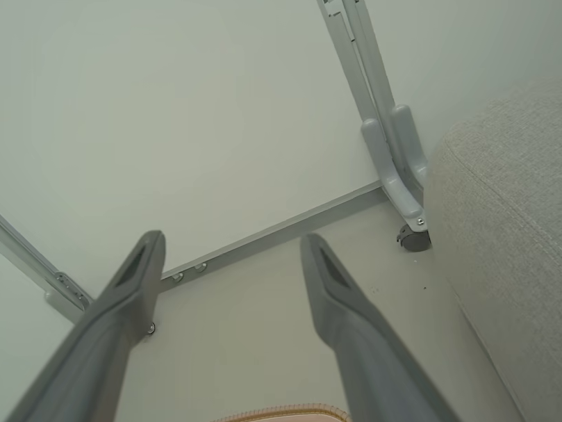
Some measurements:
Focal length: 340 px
- How far off is pixel x=48, y=80 from pixel x=101, y=7?
A) 21.9 in
B) 13.2 in
C) 4.8 in
D) 7.9 in
- D
- If I'm looking through this camera, how far away is pixel x=224, y=214?
A) 35.2 in
B) 64.6 in
- A
- Depth reading at pixel x=533, y=84?
A) 16.7 in
B) 30.8 in
- A
